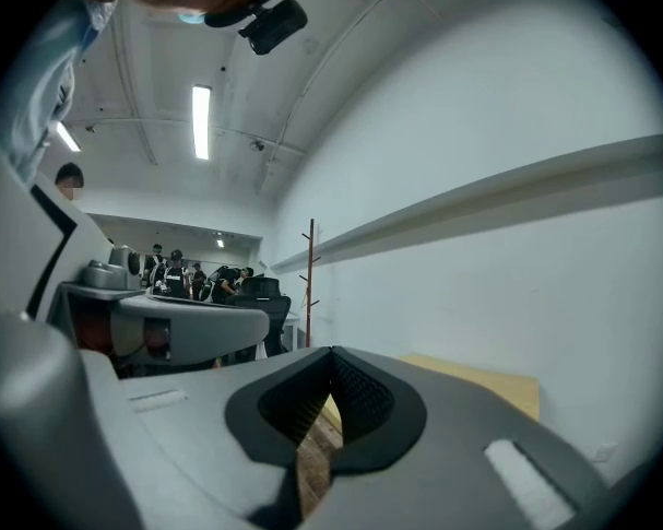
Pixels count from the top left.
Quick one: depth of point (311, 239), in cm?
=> 143.5
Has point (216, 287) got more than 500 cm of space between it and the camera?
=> No.
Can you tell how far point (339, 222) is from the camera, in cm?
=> 120.7
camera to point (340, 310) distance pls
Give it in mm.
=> 1324
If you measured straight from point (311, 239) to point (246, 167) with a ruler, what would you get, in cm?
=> 237.4
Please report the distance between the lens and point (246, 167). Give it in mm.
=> 2573
